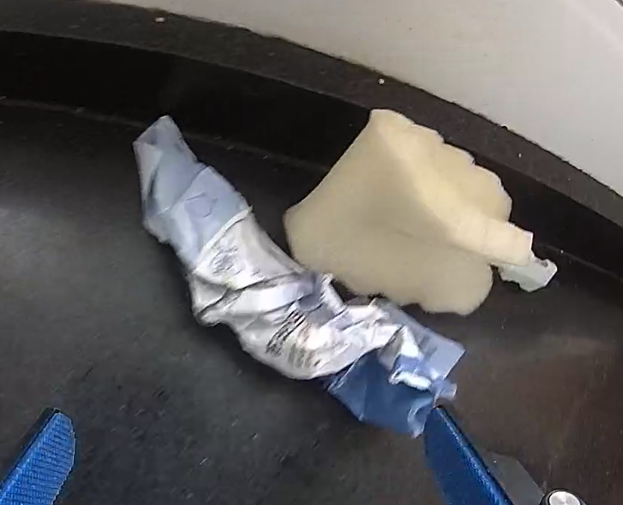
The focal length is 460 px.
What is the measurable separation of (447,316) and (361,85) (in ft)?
0.314

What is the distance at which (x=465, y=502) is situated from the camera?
0.087 meters

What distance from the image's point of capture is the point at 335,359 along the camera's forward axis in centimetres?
12.6

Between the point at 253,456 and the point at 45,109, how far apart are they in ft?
0.460

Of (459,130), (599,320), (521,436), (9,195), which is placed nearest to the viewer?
(9,195)

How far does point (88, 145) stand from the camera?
145 millimetres

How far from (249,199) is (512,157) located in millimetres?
101

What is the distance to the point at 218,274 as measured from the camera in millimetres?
126

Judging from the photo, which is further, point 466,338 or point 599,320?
point 599,320

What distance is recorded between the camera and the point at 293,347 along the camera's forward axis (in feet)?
0.407

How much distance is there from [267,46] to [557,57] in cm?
9.7

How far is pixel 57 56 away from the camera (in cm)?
11.7

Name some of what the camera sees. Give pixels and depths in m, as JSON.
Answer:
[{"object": "pale foam sponge", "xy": [398, 218], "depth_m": 0.125}, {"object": "crumpled wrapper", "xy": [279, 299], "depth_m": 0.127}]

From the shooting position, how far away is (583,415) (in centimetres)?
20.1

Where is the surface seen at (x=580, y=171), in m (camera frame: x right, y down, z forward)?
(0.125, -0.038, 0.183)

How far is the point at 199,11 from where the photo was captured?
0.124 metres

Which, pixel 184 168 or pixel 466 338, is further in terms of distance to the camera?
pixel 466 338

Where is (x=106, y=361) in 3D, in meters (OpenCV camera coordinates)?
(-0.062, 0.033, 0.127)
